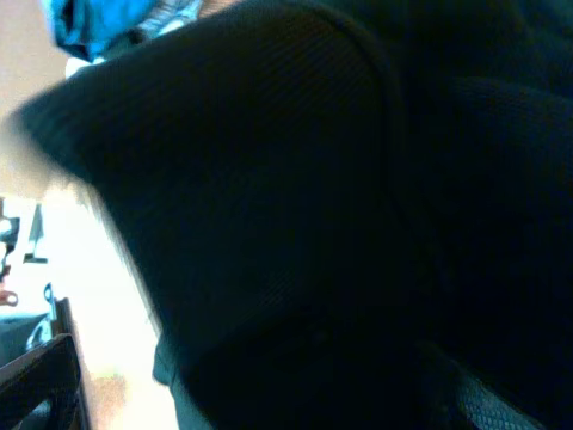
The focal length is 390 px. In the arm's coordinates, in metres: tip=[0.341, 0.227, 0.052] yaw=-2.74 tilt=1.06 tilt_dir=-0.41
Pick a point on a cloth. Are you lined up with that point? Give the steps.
Cloth: pixel (364, 173)
Going straight down, the gripper lands at: (251, 356)
Gap right in the picture ≈ 0.033 m
Gap up in the picture ≈ 0.039 m
Picture right, in the arm's axes = (cos(yaw), sin(yaw)) = (cos(-2.74), sin(-2.74)) = (-0.920, -0.391)
Picture up, in the arm's axes = (-sin(yaw), cos(yaw)) = (0.391, -0.920)
Move = gap right × picture right + gap up × picture up = 0.033 × (-0.920, -0.391) + 0.039 × (0.391, -0.920) = (-0.015, -0.049) m
Goal = tip + move = (0.341, 0.227) + (-0.015, -0.049) = (0.326, 0.178) m
Length of the move = √((-0.015)² + (-0.049)²) = 0.051 m
Lined up (within 0.02 m)? 0.051 ≥ 0.02, so no
